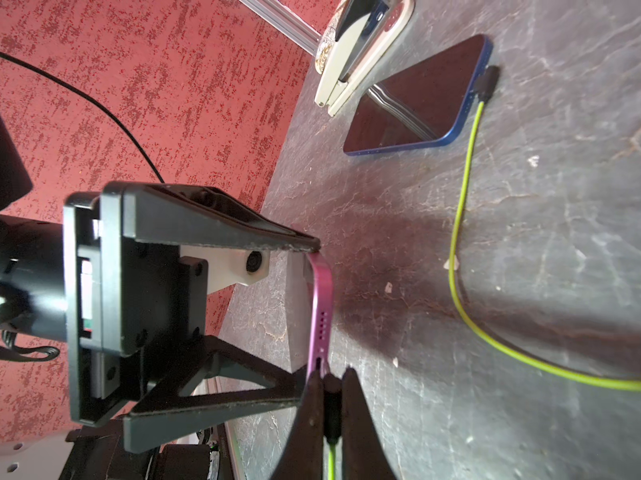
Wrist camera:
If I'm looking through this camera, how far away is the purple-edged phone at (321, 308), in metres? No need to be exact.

0.10 metres

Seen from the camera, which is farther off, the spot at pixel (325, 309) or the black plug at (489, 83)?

the black plug at (489, 83)

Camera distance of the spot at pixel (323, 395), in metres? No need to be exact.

0.08 metres

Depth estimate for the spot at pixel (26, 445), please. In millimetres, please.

255 millimetres

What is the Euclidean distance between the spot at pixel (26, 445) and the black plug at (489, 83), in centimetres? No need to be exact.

46 centimetres

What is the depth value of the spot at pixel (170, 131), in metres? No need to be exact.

0.57 metres

